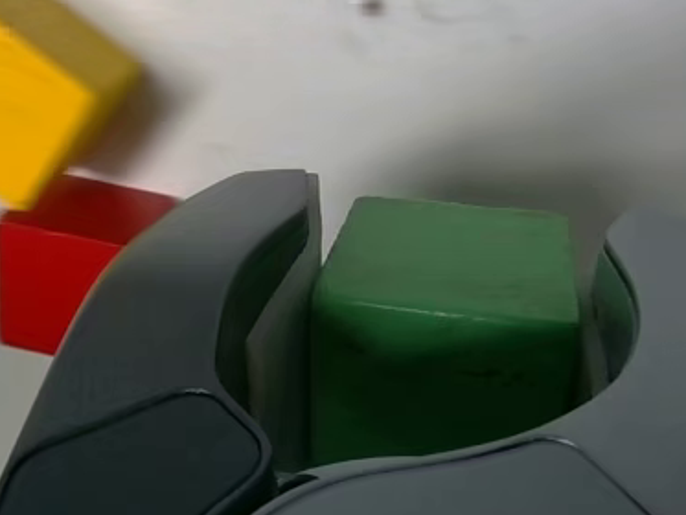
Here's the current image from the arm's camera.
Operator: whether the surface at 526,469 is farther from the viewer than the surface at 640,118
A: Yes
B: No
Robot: B
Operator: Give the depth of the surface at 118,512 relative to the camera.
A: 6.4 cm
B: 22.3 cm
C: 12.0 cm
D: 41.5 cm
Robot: A
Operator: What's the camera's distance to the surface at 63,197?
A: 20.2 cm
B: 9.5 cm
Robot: A
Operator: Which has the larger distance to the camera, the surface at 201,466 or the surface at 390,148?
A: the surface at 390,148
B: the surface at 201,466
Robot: A
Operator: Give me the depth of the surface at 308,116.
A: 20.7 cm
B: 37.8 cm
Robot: A
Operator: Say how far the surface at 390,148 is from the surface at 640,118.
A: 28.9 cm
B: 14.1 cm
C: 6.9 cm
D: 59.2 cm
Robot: C
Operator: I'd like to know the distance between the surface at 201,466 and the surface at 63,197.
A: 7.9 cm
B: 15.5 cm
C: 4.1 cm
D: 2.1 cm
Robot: B
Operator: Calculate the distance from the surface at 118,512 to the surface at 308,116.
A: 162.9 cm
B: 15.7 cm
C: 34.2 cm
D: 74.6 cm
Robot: B
